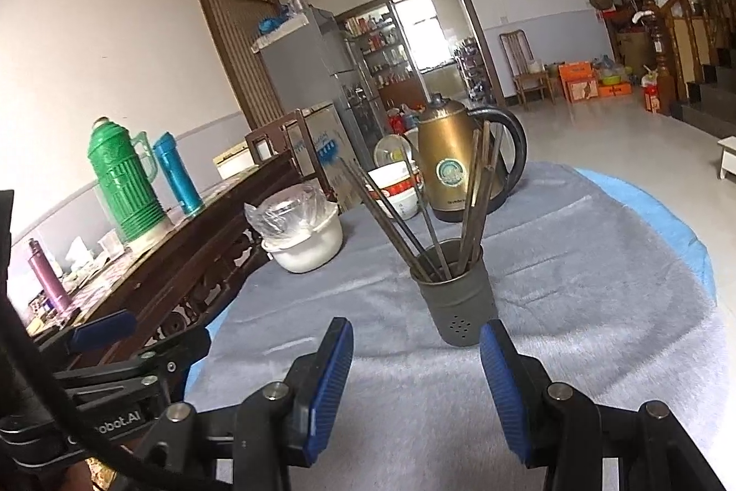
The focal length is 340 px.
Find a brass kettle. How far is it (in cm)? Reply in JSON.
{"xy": [448, 126], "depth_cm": 57.9}
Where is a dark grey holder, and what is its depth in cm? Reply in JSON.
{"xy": [460, 304], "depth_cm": 34.5}
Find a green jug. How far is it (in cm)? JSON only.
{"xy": [133, 204], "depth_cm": 58.1}
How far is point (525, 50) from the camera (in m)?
3.854
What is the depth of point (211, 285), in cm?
67.6
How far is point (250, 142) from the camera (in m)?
1.726
